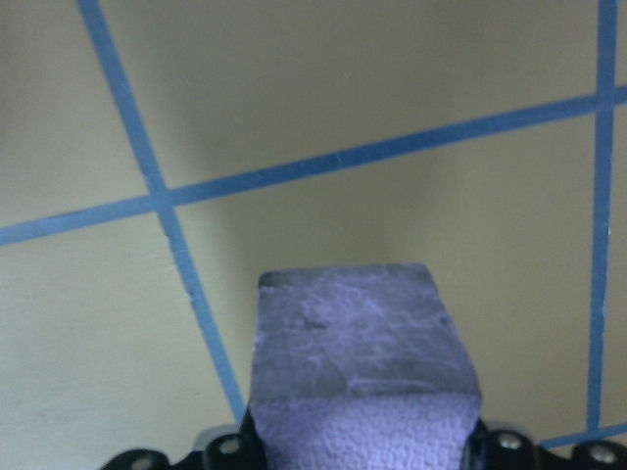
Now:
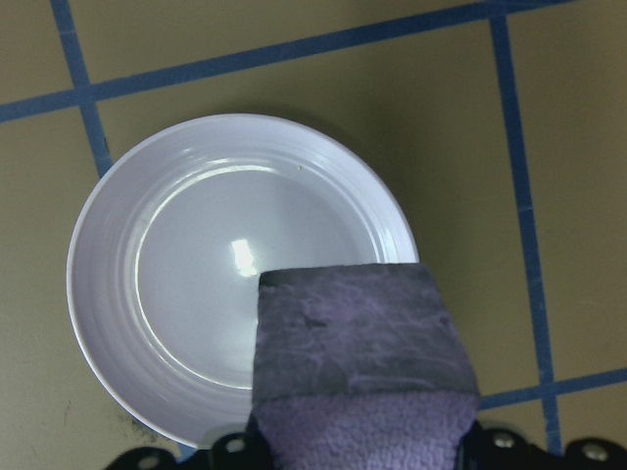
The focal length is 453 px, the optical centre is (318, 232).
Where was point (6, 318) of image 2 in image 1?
out of view
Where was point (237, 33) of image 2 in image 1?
out of view
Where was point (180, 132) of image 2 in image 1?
out of view
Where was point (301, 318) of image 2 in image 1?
moved
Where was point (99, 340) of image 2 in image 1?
out of view
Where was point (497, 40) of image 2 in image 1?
out of view
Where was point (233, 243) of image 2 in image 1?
out of view
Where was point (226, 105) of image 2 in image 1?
out of view
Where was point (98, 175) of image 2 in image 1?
out of view
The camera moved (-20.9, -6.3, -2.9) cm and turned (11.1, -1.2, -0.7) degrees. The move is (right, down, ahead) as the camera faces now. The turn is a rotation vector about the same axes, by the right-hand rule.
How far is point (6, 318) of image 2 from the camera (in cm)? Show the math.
Same point in image 1: out of view, so can't triangulate
Depth by eye ≈ 27.9 cm
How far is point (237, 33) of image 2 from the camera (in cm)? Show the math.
Same point in image 1: out of view, so can't triangulate
Depth by eye ≈ 25.4 cm
